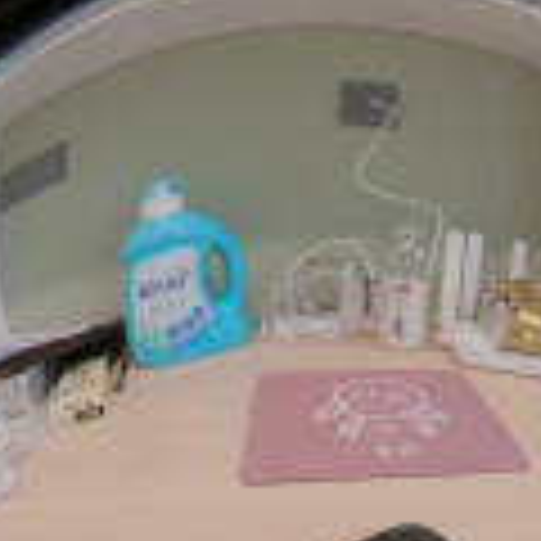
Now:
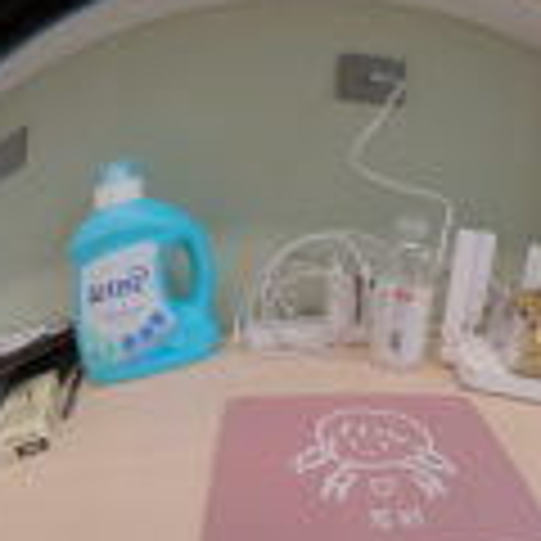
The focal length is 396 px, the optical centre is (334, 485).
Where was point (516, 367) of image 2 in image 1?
[501, 344]
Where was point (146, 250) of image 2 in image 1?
[188, 254]
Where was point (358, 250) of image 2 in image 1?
[365, 254]
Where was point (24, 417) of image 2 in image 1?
[83, 388]
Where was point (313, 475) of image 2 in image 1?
[330, 423]
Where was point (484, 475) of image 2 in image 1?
[471, 424]
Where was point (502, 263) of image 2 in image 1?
[489, 260]
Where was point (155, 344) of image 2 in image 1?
[196, 334]
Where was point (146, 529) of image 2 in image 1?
[196, 462]
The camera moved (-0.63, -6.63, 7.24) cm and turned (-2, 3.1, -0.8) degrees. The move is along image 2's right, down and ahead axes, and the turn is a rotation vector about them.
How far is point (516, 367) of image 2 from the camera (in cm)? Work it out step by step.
Same point in image 1: (501, 344)
Lens distortion: too large to triangulate
Estimated depth ~ 39.5 cm
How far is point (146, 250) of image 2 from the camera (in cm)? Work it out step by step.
Same point in image 1: (188, 254)
Lens distortion: too large to triangulate
Estimated depth ~ 33.4 cm
